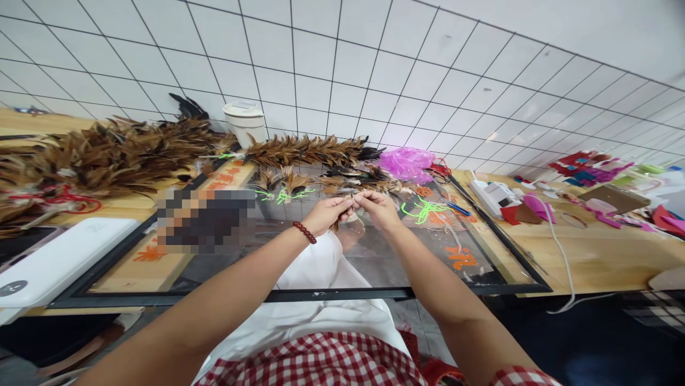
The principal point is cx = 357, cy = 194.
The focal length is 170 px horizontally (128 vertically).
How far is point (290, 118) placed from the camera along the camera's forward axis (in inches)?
21.50

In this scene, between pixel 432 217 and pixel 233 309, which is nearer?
pixel 233 309

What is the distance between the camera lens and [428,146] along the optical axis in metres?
0.659

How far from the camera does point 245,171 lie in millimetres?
461

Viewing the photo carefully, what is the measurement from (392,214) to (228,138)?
1.930ft

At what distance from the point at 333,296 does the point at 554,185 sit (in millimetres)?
1179

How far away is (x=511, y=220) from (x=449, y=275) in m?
0.433

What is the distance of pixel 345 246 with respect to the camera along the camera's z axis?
105.4cm

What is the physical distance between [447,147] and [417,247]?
1.900ft

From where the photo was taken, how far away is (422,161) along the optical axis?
58.6cm

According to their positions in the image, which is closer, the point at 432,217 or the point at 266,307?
the point at 266,307

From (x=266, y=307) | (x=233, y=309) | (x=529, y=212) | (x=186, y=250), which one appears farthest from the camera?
(x=529, y=212)

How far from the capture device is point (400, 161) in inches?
21.89

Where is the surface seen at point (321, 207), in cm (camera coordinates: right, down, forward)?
(-6.6, 3.2, 31.4)

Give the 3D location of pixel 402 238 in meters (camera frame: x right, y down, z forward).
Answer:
(0.084, 0.107, 0.313)

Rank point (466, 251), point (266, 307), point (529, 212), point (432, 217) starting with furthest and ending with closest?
point (529, 212)
point (432, 217)
point (466, 251)
point (266, 307)

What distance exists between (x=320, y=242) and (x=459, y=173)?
712mm

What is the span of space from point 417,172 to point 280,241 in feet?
1.559

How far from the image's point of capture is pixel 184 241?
0.971ft

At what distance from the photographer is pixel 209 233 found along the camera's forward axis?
0.319 m

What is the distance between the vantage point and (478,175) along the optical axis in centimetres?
79.9

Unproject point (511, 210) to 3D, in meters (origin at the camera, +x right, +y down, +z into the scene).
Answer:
(0.470, 0.062, 0.513)
